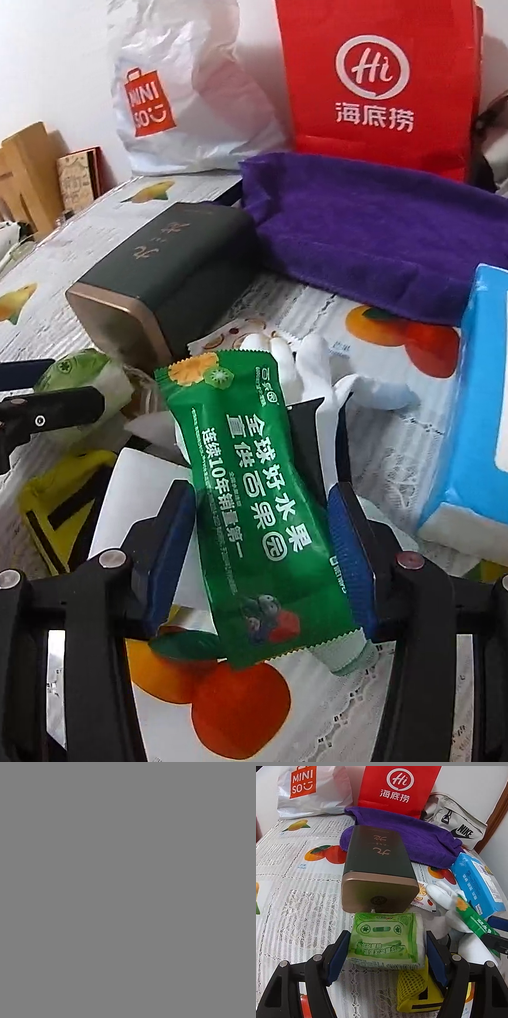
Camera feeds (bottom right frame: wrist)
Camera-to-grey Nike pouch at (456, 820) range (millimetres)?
Approx. 374 millimeters
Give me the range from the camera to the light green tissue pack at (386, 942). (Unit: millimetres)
Approx. 97 millimeters
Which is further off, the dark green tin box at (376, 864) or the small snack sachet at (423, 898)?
The small snack sachet
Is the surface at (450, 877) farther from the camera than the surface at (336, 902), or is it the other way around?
The surface at (450, 877)
